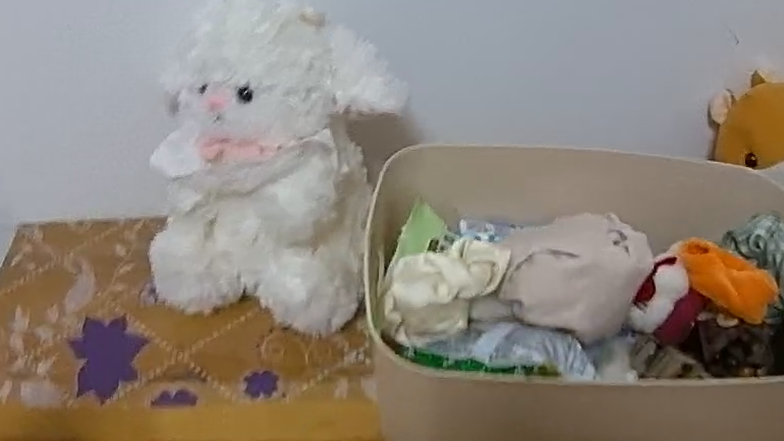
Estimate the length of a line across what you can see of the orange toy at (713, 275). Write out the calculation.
Actual size ≈ 6.5 cm
Edges: (675, 255), (771, 306)
Size in the image = sqrt((771 - 675)^2 + (306 - 255)^2) = 109 px
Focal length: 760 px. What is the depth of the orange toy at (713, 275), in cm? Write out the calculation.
Distance from the camera = focal length * actual size / size in the image = 760 * 6.5 / 109 = 45.3 cm
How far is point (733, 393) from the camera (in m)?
0.38
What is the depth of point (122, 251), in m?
0.53
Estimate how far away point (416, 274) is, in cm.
41.1
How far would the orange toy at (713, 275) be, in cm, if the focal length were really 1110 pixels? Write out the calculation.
Distance from the camera = focal length * actual size / size in the image = 1110 * 6.5 / 109 = 66.2 cm
